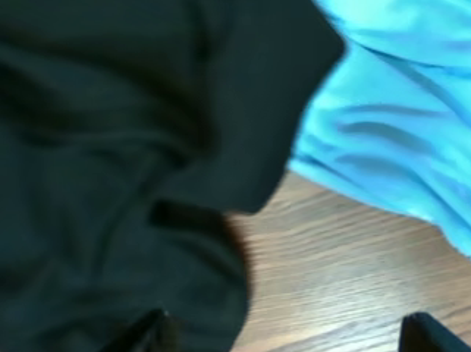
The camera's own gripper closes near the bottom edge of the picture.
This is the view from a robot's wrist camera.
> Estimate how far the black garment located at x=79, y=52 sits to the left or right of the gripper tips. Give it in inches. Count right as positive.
-4.7
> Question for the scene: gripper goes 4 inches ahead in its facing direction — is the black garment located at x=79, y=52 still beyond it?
yes
